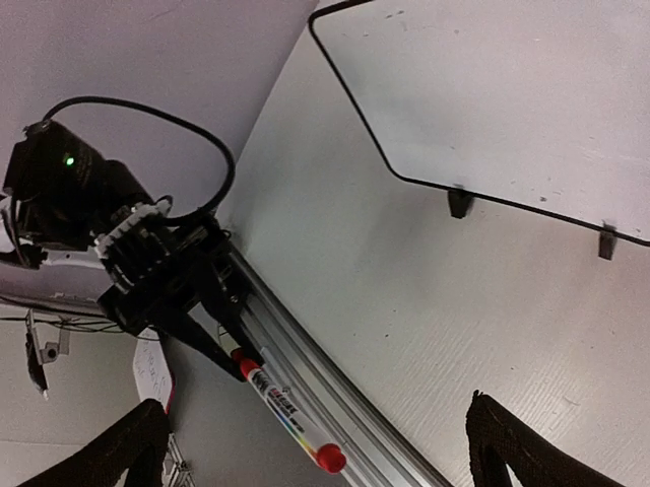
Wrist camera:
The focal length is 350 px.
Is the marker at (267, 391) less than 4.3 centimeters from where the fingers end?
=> No.
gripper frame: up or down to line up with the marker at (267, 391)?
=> Down.
